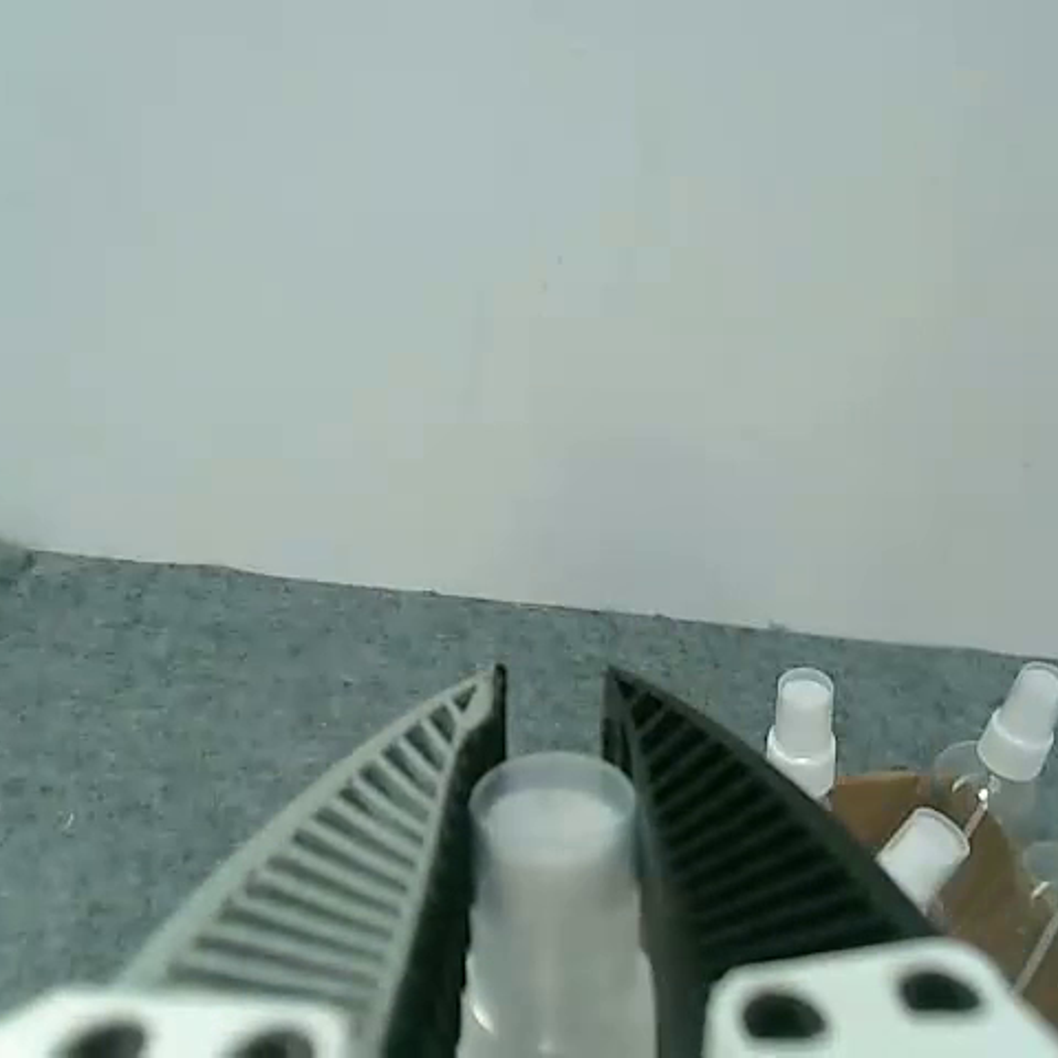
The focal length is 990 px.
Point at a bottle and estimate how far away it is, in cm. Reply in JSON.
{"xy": [799, 737], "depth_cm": 32.6}
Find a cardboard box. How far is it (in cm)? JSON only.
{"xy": [990, 913], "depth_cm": 41.7}
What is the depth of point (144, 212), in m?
0.431
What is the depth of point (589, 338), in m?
0.476
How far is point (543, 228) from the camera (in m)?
0.444
